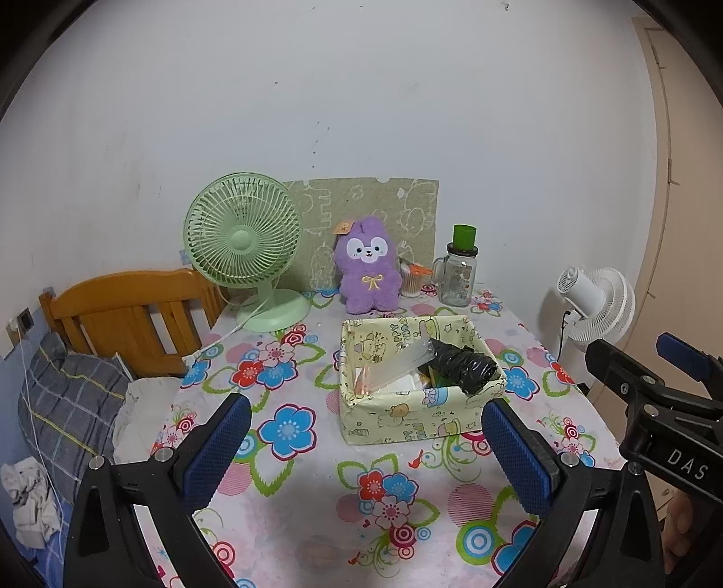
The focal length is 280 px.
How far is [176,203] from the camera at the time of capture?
1.811 ft

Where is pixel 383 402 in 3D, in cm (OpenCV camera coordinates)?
(2.0, 8.9, 27.8)

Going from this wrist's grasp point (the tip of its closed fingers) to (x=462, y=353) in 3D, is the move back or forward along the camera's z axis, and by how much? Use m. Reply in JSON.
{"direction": "forward", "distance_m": 0.174}

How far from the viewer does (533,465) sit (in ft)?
0.204

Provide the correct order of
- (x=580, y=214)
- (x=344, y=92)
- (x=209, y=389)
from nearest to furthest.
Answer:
(x=209, y=389) < (x=344, y=92) < (x=580, y=214)

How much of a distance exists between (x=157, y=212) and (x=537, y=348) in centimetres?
97.1

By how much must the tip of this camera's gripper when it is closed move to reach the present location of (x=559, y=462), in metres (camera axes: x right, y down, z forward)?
(0.058, 0.008, -0.072)

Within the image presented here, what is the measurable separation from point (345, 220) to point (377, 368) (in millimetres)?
421

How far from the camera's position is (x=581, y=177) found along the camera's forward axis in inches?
24.33

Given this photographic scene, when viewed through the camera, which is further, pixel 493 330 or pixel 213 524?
pixel 493 330

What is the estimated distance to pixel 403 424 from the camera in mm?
304

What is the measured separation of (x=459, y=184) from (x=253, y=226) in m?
0.510

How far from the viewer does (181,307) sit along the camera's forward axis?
66.4 cm

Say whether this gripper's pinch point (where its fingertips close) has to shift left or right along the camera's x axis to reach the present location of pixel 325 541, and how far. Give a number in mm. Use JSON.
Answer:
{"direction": "left", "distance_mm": 41}

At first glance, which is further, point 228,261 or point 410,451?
point 228,261

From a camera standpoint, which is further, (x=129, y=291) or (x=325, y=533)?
(x=129, y=291)

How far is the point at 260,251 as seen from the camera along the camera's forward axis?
0.439m

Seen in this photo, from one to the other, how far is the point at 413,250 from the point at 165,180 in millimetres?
691

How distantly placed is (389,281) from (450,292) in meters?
0.152

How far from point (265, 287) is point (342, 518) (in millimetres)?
477

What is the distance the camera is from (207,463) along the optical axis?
6.4cm

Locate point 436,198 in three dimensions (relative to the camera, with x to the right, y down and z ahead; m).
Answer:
(0.181, -0.296, 0.640)

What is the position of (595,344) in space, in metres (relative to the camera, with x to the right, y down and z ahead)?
(0.120, 0.015, 0.107)

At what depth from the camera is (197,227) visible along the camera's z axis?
39.4 cm

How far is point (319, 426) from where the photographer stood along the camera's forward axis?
0.358 m

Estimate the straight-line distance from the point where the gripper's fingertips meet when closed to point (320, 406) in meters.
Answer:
0.285

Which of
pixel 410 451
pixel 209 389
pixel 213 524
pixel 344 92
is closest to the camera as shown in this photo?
pixel 213 524
